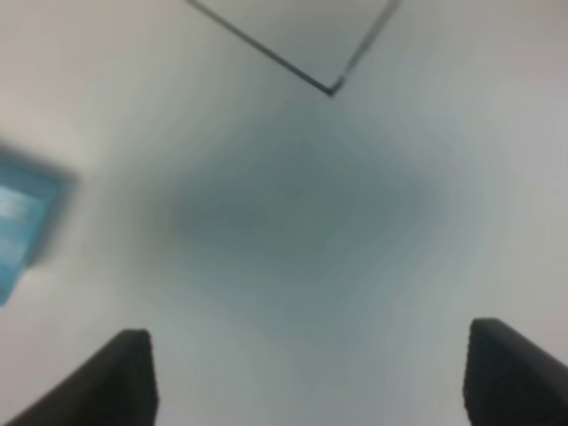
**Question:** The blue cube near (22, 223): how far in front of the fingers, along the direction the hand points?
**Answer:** 83mm

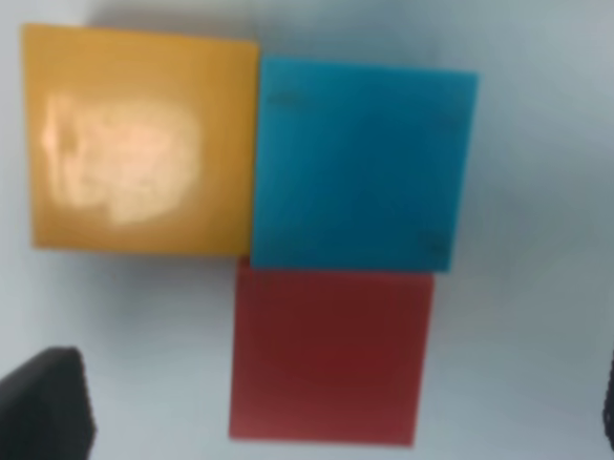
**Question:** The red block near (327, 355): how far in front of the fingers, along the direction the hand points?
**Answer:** 15mm

